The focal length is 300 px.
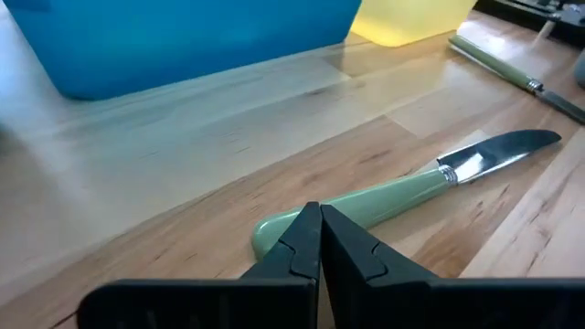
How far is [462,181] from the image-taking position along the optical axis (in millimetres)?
149

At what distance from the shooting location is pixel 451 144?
0.183 m

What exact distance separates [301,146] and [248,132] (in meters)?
0.031

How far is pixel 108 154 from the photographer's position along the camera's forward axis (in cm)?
14.1

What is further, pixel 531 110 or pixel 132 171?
pixel 531 110

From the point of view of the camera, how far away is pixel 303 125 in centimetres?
17.9

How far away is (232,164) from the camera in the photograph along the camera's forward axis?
0.147 metres

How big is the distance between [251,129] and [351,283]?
0.390 feet

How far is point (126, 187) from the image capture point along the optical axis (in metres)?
0.128

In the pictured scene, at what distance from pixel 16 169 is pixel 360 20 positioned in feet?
0.939

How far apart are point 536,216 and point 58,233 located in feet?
0.688

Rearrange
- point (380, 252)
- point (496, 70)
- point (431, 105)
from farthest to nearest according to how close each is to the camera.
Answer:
point (496, 70), point (431, 105), point (380, 252)

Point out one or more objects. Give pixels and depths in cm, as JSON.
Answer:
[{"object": "green-handled knife", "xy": [393, 196], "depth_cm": 13.3}]

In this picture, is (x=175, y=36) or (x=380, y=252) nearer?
(x=380, y=252)

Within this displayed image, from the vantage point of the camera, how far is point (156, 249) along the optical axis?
110mm

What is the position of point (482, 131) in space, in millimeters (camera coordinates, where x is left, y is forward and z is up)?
(-128, 200, 24)

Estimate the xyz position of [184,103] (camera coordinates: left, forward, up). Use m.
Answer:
(0.067, 0.179, 0.038)

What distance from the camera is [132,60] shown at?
0.529 feet
